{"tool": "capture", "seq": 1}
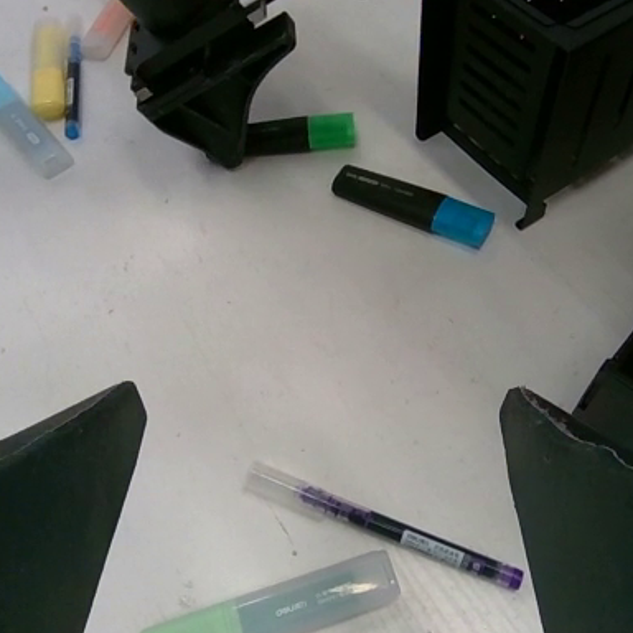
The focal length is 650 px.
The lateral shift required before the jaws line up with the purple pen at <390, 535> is 3 cm to the right.
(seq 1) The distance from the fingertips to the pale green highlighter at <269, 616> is 18 cm.
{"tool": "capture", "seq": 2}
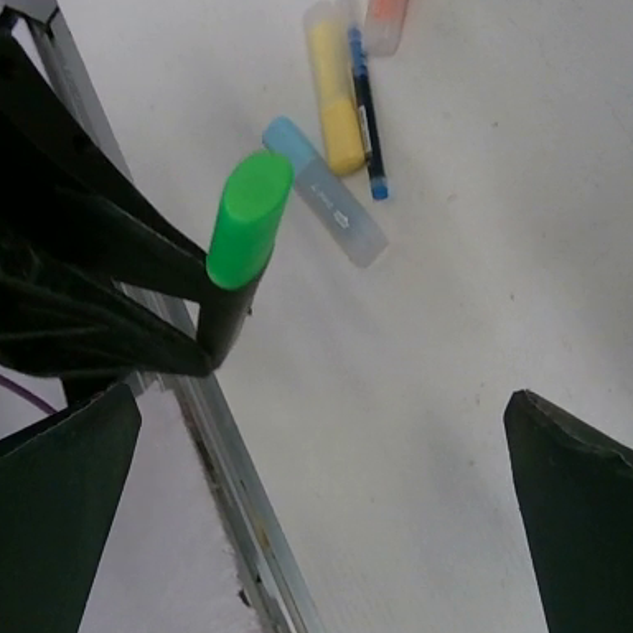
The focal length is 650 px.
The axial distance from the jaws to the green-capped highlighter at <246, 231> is 4 cm.
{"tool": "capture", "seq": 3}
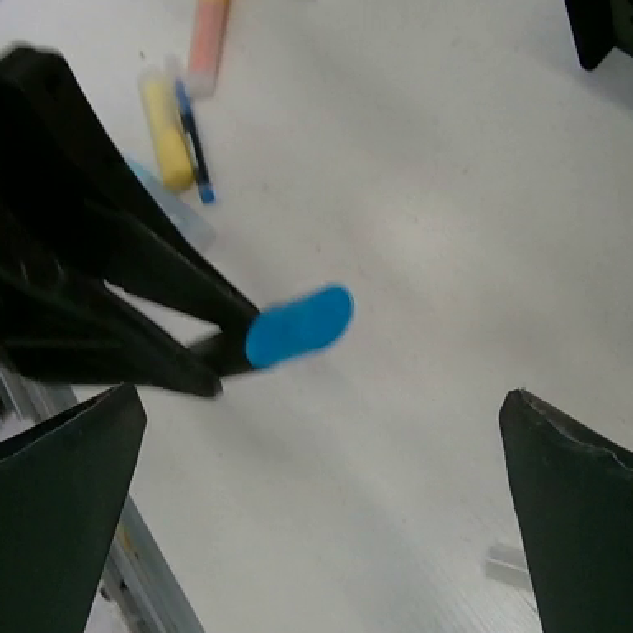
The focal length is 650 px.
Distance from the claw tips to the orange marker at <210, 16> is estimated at 43 cm.
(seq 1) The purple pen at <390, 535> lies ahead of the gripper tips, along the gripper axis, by 4 cm.
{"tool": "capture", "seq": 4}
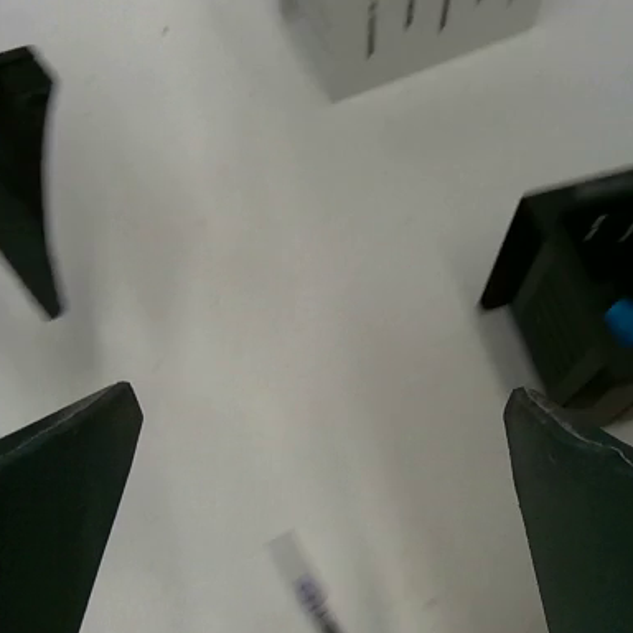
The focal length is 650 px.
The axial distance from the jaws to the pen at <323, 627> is 2 cm.
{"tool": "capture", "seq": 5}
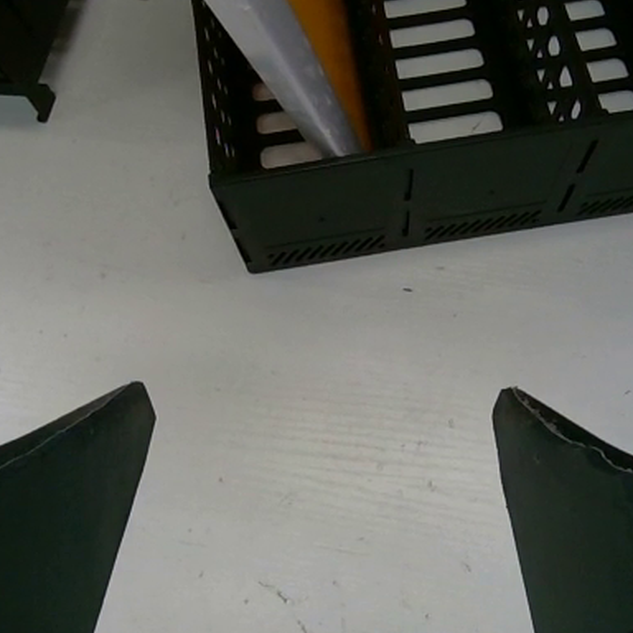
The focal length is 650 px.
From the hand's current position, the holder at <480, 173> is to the right.
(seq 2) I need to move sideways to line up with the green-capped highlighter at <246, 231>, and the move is 2 cm to the left.
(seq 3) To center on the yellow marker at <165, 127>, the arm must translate left.
